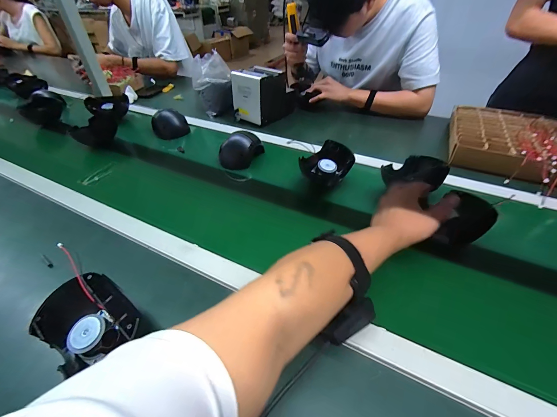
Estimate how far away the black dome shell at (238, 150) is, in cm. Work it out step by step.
Opposite edges: (218, 151), (264, 151)
True span: about 12.4 cm
Apparent span = 264 - 218 = 46 px
Focal length: about 260 px
Depth = focal length * true span / apparent span = 260 * 12.4 / 46 = 70.1 cm
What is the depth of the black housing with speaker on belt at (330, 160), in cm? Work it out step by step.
Opposite edges: (307, 178), (351, 150)
True span: about 12.1 cm
Apparent span = sqrt((351 - 307)^2 + (178 - 150)^2) = 52 px
Depth = focal length * true span / apparent span = 260 * 12.1 / 52 = 60.5 cm
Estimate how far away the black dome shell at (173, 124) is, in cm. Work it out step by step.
Opposite edges: (151, 124), (188, 124)
True span: about 12.2 cm
Apparent span = 188 - 151 = 37 px
Depth = focal length * true span / apparent span = 260 * 12.2 / 37 = 85.7 cm
